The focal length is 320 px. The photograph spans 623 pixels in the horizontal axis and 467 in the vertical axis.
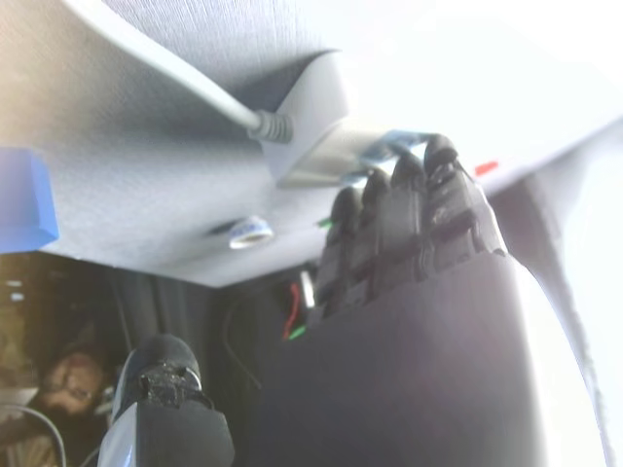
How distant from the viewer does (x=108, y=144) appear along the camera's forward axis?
0.472 ft

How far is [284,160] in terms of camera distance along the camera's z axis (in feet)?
0.501

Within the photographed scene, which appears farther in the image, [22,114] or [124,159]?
[124,159]

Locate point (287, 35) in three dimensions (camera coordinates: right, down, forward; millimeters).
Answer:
(-17, -79, 118)

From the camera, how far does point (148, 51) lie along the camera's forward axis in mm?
96

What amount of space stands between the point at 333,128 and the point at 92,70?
8.5cm

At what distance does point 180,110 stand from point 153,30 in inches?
1.60

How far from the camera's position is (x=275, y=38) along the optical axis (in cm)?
11.8

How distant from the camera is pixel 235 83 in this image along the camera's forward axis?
5.25 inches

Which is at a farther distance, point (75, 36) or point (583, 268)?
point (583, 268)

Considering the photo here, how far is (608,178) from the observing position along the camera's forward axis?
0.510 metres

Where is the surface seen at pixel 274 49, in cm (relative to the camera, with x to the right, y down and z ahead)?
(-2.2, -7.6, 12.3)

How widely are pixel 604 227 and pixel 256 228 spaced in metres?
0.602

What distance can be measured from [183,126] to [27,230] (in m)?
0.076

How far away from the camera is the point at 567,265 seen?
2.104 feet

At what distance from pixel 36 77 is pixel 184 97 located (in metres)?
0.047

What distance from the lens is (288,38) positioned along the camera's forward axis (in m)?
0.120

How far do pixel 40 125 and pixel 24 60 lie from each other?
0.033 metres

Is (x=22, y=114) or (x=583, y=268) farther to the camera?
(x=583, y=268)

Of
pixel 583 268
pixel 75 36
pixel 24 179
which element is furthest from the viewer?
pixel 583 268

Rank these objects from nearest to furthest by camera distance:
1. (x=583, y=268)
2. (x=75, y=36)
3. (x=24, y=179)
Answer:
1. (x=75, y=36)
2. (x=24, y=179)
3. (x=583, y=268)

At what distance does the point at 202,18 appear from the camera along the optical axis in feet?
0.331

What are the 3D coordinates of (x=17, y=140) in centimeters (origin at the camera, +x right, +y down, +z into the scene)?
(-12.5, -4.3, 12.3)
